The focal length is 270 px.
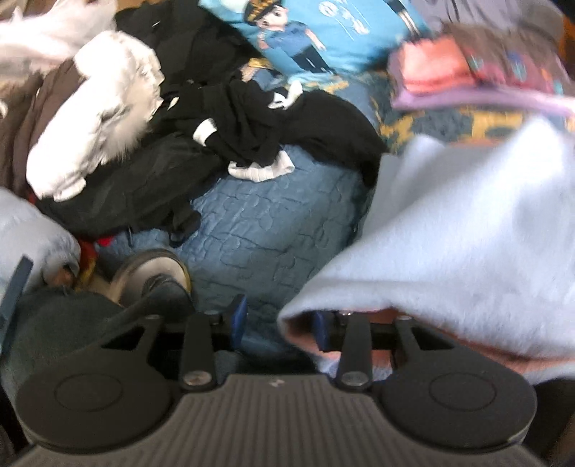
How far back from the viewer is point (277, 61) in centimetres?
51.1

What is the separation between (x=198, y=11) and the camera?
1.508 feet

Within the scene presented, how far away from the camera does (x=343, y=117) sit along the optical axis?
1.273ft

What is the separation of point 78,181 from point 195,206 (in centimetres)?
25.7

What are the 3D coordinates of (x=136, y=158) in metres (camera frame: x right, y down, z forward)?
(-0.239, -0.135, 0.406)

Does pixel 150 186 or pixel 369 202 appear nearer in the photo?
pixel 369 202

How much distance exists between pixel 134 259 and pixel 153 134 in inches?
9.02

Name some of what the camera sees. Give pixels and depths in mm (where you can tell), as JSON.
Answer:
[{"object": "bed", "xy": [269, 229], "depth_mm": 321}, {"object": "pale blue fleece garment", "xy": [467, 234]}, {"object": "white fluffy garment", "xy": [97, 118], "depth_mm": 351}]

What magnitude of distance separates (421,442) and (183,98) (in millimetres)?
486

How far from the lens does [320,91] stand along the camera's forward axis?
433 mm

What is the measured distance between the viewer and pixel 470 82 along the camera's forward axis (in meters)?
0.271

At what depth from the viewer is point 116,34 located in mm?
421

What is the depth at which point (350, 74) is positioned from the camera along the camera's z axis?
481mm

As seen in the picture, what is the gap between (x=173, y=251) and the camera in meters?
0.359

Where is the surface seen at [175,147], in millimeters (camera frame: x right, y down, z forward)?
(-159, -144, 392)

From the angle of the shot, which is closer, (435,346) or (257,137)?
(435,346)

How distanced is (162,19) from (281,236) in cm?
63.8

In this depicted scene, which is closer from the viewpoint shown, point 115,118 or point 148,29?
point 115,118
